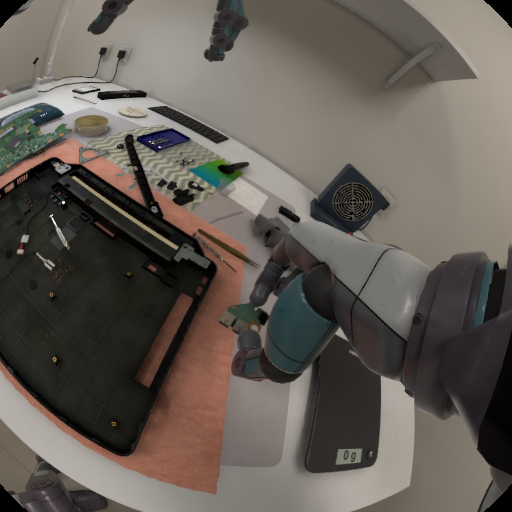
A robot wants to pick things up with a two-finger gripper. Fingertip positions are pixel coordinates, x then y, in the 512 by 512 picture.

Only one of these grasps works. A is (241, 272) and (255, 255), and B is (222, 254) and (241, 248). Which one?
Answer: A

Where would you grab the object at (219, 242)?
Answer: [[230, 261], [234, 242]]

